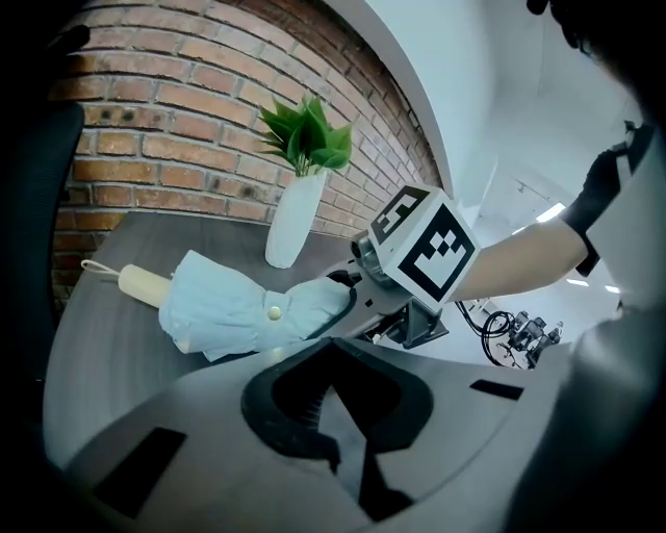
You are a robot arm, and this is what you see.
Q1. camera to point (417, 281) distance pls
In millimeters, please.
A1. 93 millimeters

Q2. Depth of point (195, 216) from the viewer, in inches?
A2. 12.8 inches

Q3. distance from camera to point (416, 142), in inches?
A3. 26.2 inches

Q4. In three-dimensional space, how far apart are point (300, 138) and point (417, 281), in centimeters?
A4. 22.5 centimeters

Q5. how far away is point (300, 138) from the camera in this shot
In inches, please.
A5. 7.1 inches

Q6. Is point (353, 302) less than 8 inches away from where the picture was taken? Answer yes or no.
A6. yes

